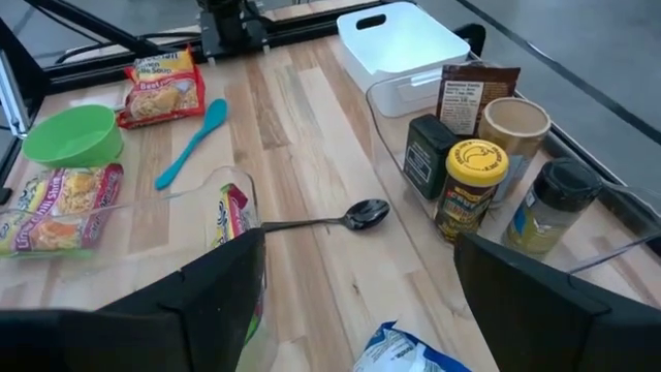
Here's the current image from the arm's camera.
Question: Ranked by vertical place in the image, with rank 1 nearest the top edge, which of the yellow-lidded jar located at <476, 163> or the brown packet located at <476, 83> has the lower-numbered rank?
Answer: the brown packet

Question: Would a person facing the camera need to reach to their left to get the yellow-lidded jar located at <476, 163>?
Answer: yes

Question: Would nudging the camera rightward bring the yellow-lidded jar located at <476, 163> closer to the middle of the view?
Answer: yes

